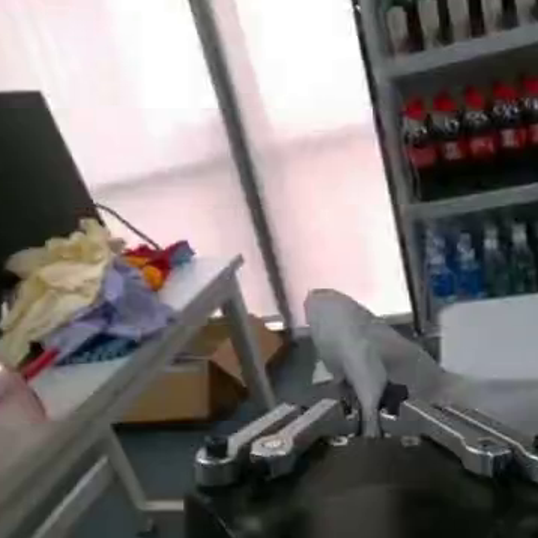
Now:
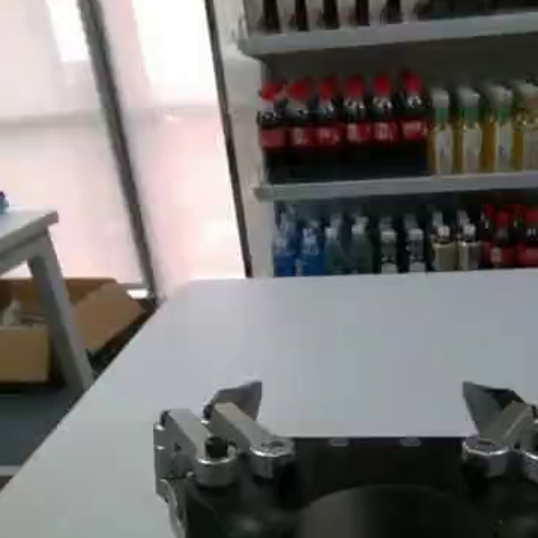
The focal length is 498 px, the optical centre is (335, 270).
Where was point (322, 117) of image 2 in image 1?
[475, 128]
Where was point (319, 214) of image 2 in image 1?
[470, 226]
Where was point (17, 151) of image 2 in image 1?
[159, 204]
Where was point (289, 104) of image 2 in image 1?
[434, 120]
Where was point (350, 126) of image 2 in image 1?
[505, 132]
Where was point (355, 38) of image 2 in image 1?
[502, 42]
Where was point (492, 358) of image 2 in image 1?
out of view
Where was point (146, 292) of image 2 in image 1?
[282, 324]
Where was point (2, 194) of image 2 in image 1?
[186, 243]
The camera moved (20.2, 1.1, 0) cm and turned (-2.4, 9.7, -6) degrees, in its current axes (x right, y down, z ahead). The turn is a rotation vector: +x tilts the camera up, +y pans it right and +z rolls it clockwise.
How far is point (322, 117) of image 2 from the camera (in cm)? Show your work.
Match in image 1: (475, 128)
Lens distortion: small
With the camera's turn undone = (475, 128) rotated by (2.4, -9.7, 6) degrees = (403, 121)
Disparity in x = 403 - 322 = 81 px
Pixels from centre = 403 - 335 = 68 px
Depth = (focal length * move right - pixels from centre * move ahead) / disparity = (498 * 20.2 - 68 * 0) / 81 = (10059.6 - 0) / 81 = 10059.6 / 81 = 124.2 cm
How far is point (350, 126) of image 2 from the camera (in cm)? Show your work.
Match in image 1: (505, 132)
Lens distortion: small
With the camera's turn undone = (505, 132) rotated by (2.4, -9.7, 6) degrees = (431, 130)
Disparity in x = 431 - 350 = 81 px
Pixels from centre = 431 - 335 = 96 px
Depth = (focal length * move right - pixels from centre * move ahead) / disparity = (498 * 20.2 - 96 * 0) / 81 = (10059.6 - 0) / 81 = 10059.6 / 81 = 124.2 cm
